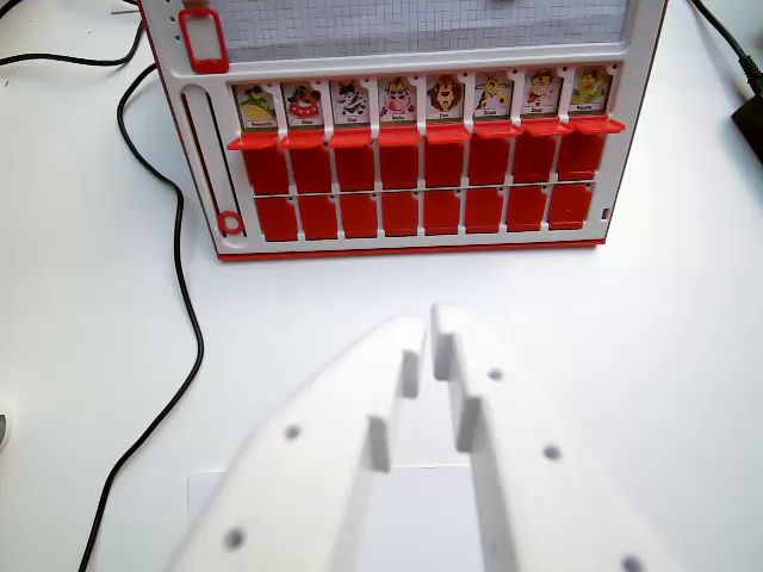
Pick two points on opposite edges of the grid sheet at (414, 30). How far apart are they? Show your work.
Actual size: about 23.7 cm
Edges: (225, 30), (622, 30)
Size in pixels = 622 - 225 = 397 px
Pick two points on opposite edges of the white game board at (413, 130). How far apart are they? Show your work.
Actual size: about 30.3 cm
Edges: (178, 130), (636, 130)
Size in pixels = 636 - 178 = 458 px
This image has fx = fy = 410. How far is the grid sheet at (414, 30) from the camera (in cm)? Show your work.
Distance = focal length * actual size / size in pixels = 410 * 23.7 / 397 = 24.5 cm
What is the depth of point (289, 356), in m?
0.307
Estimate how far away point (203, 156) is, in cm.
28.8
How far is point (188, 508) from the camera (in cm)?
27.6
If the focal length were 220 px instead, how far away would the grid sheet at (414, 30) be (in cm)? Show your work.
Distance = focal length * actual size / size in pixels = 220 * 23.7 / 397 = 13.1 cm
